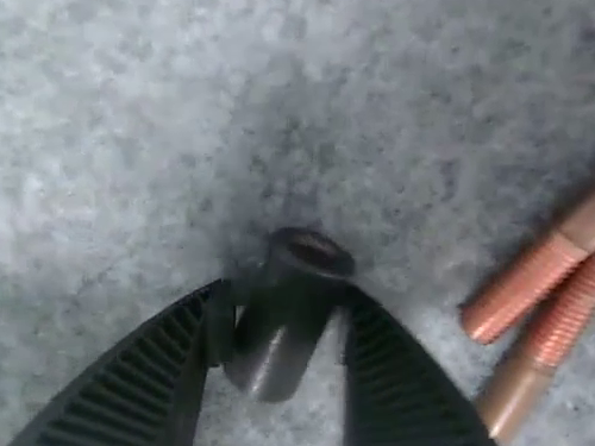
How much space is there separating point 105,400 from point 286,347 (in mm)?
38

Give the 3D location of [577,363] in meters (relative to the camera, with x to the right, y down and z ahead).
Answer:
(0.065, 0.032, 0.128)

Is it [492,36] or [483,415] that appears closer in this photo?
[492,36]

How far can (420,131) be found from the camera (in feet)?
0.356

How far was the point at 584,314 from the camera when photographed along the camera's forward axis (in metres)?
0.113

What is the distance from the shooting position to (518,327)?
0.124 meters

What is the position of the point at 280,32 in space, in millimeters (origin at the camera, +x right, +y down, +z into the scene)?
(-3, -37, 102)

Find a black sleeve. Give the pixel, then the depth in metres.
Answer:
(295, 264), 0.104 metres

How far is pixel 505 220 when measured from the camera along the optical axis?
0.377ft

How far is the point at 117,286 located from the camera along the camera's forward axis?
12.4 cm

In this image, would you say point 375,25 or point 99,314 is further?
point 99,314

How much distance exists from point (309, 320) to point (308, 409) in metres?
0.037

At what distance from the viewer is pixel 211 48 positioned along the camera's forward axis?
104 millimetres

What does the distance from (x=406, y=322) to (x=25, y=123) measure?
0.094 metres

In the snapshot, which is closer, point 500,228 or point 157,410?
point 157,410

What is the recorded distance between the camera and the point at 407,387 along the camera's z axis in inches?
3.69

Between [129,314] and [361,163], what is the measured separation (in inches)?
2.56

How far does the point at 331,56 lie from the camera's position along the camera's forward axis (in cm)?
10.4
